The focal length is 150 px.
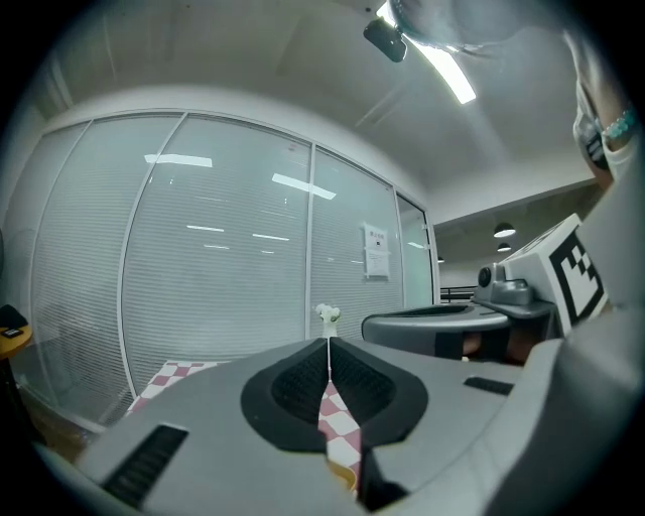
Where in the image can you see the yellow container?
(344,474)

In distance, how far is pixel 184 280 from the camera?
0.617 m

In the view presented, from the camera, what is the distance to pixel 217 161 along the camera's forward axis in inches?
30.07

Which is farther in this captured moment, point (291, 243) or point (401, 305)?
point (401, 305)

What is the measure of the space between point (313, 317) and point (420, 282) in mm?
1596

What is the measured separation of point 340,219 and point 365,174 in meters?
0.711

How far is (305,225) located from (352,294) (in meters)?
0.625

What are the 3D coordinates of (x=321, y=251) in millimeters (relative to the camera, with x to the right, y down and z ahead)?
(-17, -49, 1060)

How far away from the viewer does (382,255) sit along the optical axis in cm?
138.6

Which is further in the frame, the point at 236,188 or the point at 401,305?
the point at 401,305

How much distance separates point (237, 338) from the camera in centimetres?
70.5

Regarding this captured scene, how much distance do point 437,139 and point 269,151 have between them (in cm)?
260.3

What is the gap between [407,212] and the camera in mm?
1887

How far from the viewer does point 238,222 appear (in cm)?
80.4

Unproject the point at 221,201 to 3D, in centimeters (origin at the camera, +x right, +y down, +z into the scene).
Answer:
(-60.8, -33.9, 76.3)

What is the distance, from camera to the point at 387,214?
1.541 m

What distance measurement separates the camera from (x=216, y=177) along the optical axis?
75.6 centimetres

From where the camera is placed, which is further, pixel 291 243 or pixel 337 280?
pixel 337 280
